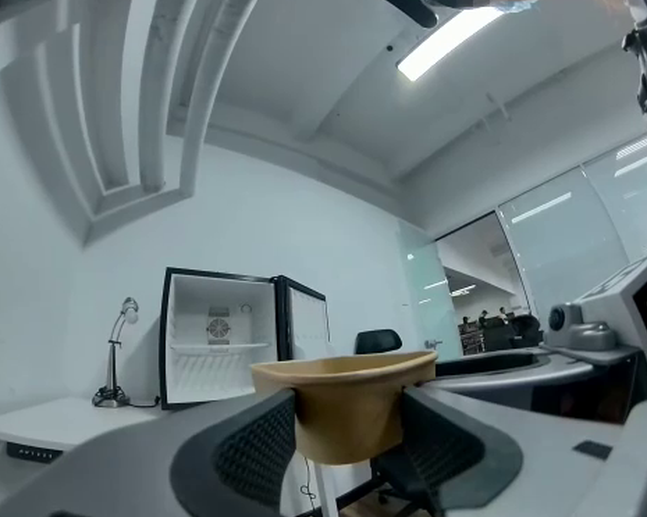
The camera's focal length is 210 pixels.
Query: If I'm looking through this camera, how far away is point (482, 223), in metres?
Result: 2.307m.
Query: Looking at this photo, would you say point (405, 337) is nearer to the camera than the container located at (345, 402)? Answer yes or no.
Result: No.
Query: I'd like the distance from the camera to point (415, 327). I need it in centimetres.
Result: 184.3cm.
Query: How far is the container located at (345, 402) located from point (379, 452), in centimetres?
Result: 3.4cm.
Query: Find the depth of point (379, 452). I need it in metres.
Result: 0.071m.
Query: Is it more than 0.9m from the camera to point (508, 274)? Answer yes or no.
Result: Yes.
